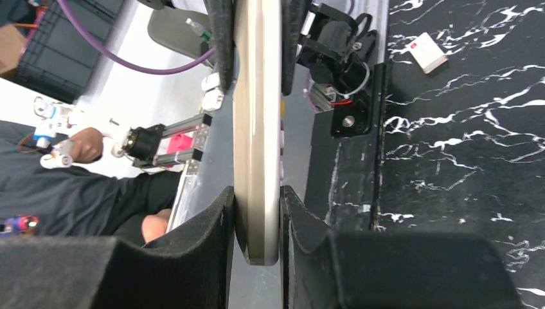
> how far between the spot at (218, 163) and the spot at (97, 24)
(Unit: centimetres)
175.9
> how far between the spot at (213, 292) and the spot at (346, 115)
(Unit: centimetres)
42.7
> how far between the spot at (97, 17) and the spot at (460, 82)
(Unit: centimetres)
218.3
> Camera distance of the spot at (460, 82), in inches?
14.2
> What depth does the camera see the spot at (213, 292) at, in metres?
0.082
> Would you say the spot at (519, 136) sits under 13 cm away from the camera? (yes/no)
No.
